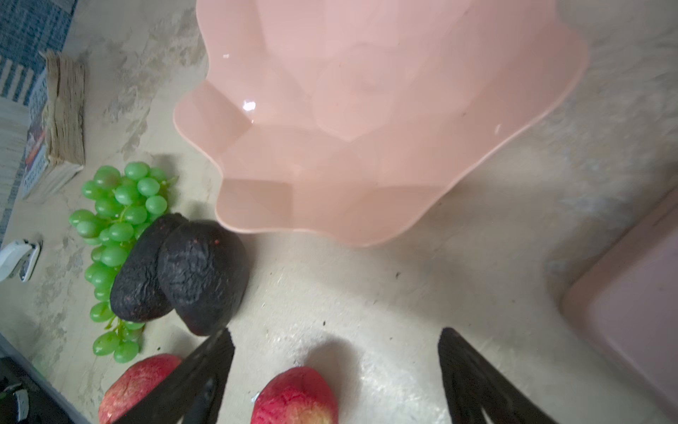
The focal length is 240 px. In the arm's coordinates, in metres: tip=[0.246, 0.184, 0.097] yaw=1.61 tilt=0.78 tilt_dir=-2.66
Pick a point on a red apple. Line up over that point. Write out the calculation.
Red apple: pixel (297, 399)
Spot straight below the gripper: (378, 310)
Gap right in the picture ~ -0.041 m
Gap up in the picture ~ -0.042 m
Picture right, in the arm's axes = (cos(yaw), sin(yaw)) = (cos(1.61), sin(1.61)) = (-0.039, 0.999)
Picture up, in the arm's axes = (-sin(yaw), cos(yaw)) = (-0.999, -0.039)
Move = gap right * picture right + gap up * picture up = -0.041 * (-0.039, 0.999) + (-0.042) * (-0.999, -0.039) = (0.044, -0.039) m
Goal = tip + move = (0.246, 0.184) + (0.044, -0.039) = (0.290, 0.145) m
Length of the move = sqrt(0.044**2 + (-0.039)**2) = 0.059 m
Lined up already (within 0.02 m)? 0.059 >= 0.02, so no
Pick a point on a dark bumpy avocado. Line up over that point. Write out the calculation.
Dark bumpy avocado: pixel (203, 265)
Spot straight below the gripper: (378, 310)
Gap right in the picture ~ -0.112 m
Gap up in the picture ~ 0.028 m
Picture right, in the arm's axes = (cos(yaw), sin(yaw)) = (cos(1.61), sin(1.61)) = (-0.039, 0.999)
Picture up, in the arm's axes = (-sin(yaw), cos(yaw)) = (-0.999, -0.039)
Move = gap right * picture right + gap up * picture up = -0.112 * (-0.039, 0.999) + 0.028 * (-0.999, -0.039) = (-0.024, -0.113) m
Goal = tip + move = (0.246, 0.184) + (-0.024, -0.113) = (0.222, 0.071) m
Length of the move = sqrt((-0.024)**2 + (-0.113)**2) = 0.116 m
Lined up already (within 0.02 m)? 0.116 >= 0.02, so no
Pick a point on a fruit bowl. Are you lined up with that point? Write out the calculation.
Fruit bowl: pixel (354, 102)
Spot straight below the gripper: (378, 310)
Gap right in the picture ~ -0.012 m
Gap up in the picture ~ 0.153 m
Picture right, in the arm's axes = (cos(yaw), sin(yaw)) = (cos(1.61), sin(1.61)) = (-0.039, 0.999)
Picture up, in the arm's axes = (-sin(yaw), cos(yaw)) = (-0.999, -0.039)
Move = gap right * picture right + gap up * picture up = -0.012 * (-0.039, 0.999) + 0.153 * (-0.999, -0.039) = (-0.152, -0.018) m
Goal = tip + move = (0.246, 0.184) + (-0.152, -0.018) = (0.094, 0.166) m
Length of the move = sqrt((-0.152)**2 + (-0.018)**2) = 0.153 m
Lined up (within 0.02 m)? 0.153 >= 0.02, so no
